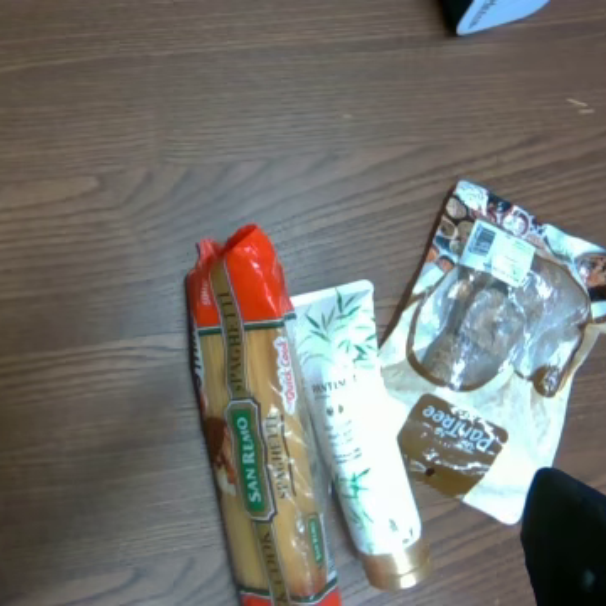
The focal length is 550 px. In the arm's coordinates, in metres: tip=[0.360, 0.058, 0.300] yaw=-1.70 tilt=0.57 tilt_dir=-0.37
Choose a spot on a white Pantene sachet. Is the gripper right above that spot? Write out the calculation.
White Pantene sachet: pixel (334, 334)
Where the gripper would land: (165, 389)
Gap right in the image ≈ 0.114 m
Gap up in the image ≈ 0.040 m
Image right, in the arm's axes = (cos(yaw), sin(yaw)) = (cos(-1.70), sin(-1.70)) = (-0.129, -0.992)
Image up, in the arm's axes = (-sin(yaw), cos(yaw)) = (0.992, -0.129)
Move = gap right · image right + gap up · image up = 0.114 · (-0.129, -0.992) + 0.040 · (0.992, -0.129) = (0.025, -0.118) m
New position = tip + move = (0.360, 0.058) + (0.025, -0.118) = (0.385, -0.060) m
Length of the move = √(0.025² + (-0.118)²) = 0.121 m
Lined up (within 0.02 m)? 0.121 ≥ 0.02, so no
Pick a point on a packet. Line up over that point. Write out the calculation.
Packet: pixel (520, 293)
Where the gripper would land: (165, 389)
Gap right in the image ≈ 0.272 m
Gap up in the image ≈ 0.074 m
Image right, in the arm's axes = (cos(yaw), sin(yaw)) = (cos(-1.70), sin(-1.70)) = (-0.129, -0.992)
Image up, in the arm's axes = (-sin(yaw), cos(yaw)) = (0.992, -0.129)
Move = gap right · image right + gap up · image up = 0.272 · (-0.129, -0.992) + 0.074 · (0.992, -0.129) = (0.038, -0.279) m
New position = tip + move = (0.360, 0.058) + (0.038, -0.279) = (0.398, -0.221) m
Length of the move = √(0.038² + (-0.279)²) = 0.282 m
Lined up before moving (within 0.02 m)? 0.282 ≥ 0.02, so no
